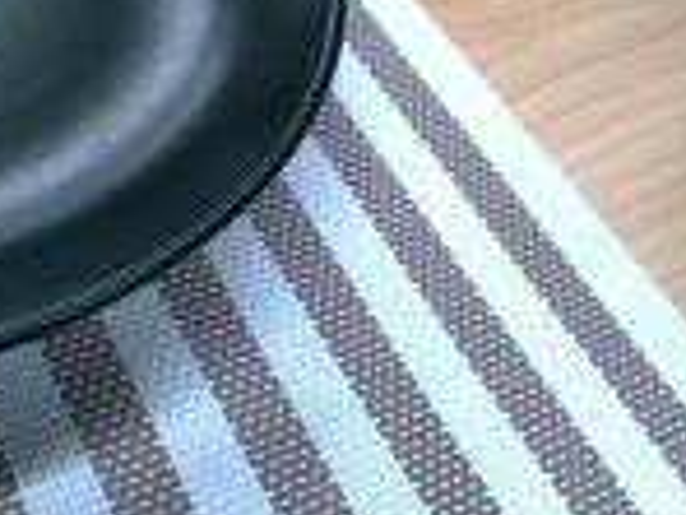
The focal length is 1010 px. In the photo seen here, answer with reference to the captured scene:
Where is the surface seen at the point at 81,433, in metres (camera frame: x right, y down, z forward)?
(-0.040, 0.027, 0.152)

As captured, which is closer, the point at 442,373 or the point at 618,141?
the point at 442,373

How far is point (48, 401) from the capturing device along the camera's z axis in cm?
15.3

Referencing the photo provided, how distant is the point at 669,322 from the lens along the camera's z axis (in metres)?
0.203

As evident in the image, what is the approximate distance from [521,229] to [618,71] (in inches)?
2.56

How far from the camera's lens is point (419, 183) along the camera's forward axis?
0.674ft

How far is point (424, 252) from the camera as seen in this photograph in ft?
0.639

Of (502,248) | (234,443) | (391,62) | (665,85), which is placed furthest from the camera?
(665,85)

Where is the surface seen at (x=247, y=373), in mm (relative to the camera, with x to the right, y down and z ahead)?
(-16, 19, 168)

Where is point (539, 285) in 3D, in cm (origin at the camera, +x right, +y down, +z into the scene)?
(3.6, 0.5, 19.9)

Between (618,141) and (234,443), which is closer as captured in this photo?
(234,443)

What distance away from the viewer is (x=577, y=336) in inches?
7.65

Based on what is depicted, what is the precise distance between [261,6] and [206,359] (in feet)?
0.238

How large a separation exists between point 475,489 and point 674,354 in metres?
0.054

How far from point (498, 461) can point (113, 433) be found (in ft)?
0.207

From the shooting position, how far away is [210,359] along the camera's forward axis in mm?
167

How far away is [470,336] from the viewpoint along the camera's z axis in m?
0.186

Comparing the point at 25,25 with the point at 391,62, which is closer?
the point at 25,25

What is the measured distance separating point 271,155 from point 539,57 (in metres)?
0.105

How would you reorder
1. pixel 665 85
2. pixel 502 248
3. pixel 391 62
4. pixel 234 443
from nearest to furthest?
1. pixel 234 443
2. pixel 502 248
3. pixel 391 62
4. pixel 665 85

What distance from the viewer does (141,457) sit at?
0.503 feet

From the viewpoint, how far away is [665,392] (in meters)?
0.193
